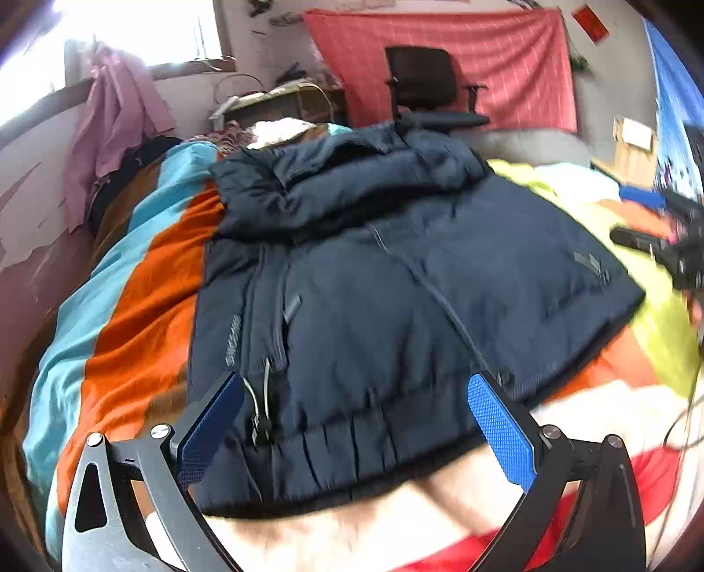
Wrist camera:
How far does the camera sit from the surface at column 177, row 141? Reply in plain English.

From the viewpoint of this photo, the surface at column 177, row 141 is 60.1 centimetres away.

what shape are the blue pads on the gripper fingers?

Roughly rectangular with rounded ends

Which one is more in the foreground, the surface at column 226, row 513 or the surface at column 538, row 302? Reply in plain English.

Of the two, the surface at column 226, row 513 and the surface at column 538, row 302, the one nearest the camera is the surface at column 226, row 513.

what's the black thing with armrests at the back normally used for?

It's a chair, used for sitting on.

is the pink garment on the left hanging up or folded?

Hanging up

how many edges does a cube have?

A cube has 12 edges.

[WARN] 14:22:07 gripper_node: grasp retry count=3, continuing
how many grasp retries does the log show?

3 retries

